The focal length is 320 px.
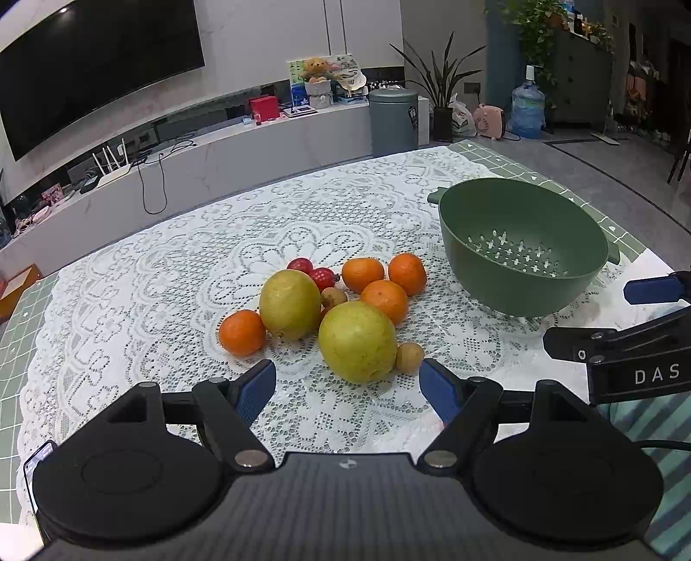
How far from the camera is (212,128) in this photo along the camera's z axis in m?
1.522

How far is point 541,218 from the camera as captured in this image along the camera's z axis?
36.2 cm

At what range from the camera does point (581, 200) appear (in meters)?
0.474

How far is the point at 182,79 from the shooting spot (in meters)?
1.268

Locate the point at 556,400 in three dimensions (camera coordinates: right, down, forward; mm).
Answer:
(64, 34, 79)

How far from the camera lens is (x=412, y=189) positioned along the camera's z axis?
52.9 centimetres

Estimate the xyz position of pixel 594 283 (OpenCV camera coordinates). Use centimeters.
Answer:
(32.0, -0.6, 32.8)

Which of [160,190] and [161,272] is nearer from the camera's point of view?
[161,272]

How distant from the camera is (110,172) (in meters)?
1.305

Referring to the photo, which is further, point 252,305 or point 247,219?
point 247,219

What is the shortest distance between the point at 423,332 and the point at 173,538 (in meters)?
0.294

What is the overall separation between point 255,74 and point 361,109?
62.1 centimetres

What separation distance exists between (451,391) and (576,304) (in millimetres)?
309

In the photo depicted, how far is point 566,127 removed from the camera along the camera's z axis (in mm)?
2188

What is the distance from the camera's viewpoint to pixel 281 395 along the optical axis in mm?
272

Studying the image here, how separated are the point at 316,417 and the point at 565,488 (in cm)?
23.1

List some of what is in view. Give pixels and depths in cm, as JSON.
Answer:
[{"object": "big yellow-green pear", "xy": [357, 340], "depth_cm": 24.0}, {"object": "round green plastic colander", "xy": [522, 245], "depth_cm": 38.8}]

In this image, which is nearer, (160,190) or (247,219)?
(247,219)
